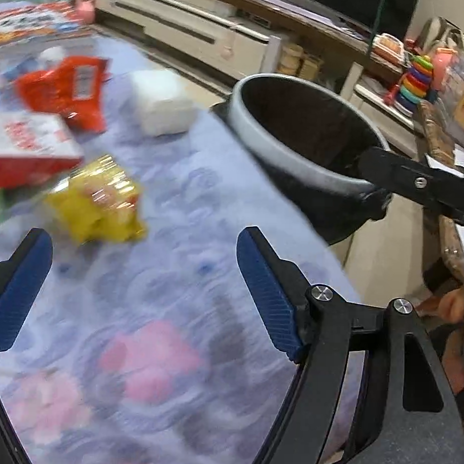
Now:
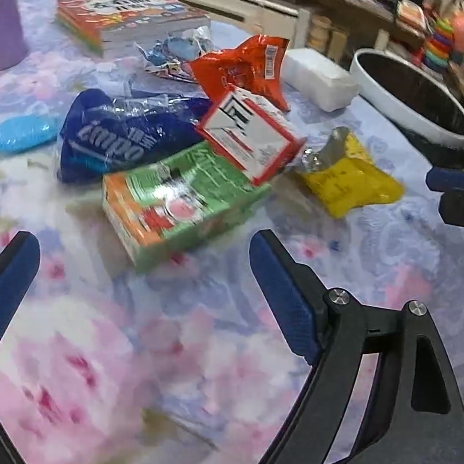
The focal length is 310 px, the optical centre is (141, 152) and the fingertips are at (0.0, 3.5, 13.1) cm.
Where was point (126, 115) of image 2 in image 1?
out of view
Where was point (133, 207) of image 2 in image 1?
out of view
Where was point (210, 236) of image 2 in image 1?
out of view
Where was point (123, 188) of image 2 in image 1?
out of view
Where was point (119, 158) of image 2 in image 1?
out of view
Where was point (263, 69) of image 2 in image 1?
[71, 90]
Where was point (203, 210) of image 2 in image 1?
out of view
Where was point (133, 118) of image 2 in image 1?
out of view
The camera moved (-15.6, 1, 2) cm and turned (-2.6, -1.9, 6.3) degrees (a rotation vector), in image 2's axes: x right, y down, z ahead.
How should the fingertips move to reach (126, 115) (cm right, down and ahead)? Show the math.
Same point in image 1: out of view, so can't triangulate
Depth ≈ 17.8 cm
Right of the camera = (x - centre x) · depth / focal length = (126 - 141) · 17.8 / 310 = -0.9 cm
Down from the camera = (y - centre y) · depth / focal length = (115 - 152) · 17.8 / 310 = -2.1 cm
From the fingertips = (right, down, depth) - fingertips = (-0.9, -2.1, 17.8) - (0.0, 3.5, 13.1) = (-0.9, -5.6, 4.7) cm
Between the fingers? no
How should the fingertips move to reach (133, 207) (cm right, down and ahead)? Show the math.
Same point in image 1: out of view, so can't triangulate
Depth ≈ 15.3 cm
Right of the camera = (x - centre x) · depth / focal length = (133 - 141) · 15.3 / 310 = -0.4 cm
Down from the camera = (y - centre y) · depth / focal length = (207 - 152) · 15.3 / 310 = 2.7 cm
From the fingertips = (right, down, depth) - fingertips = (-0.4, 2.7, 15.3) - (0.0, 3.5, 13.1) = (-0.4, -0.8, 2.2) cm
Between the fingers? no
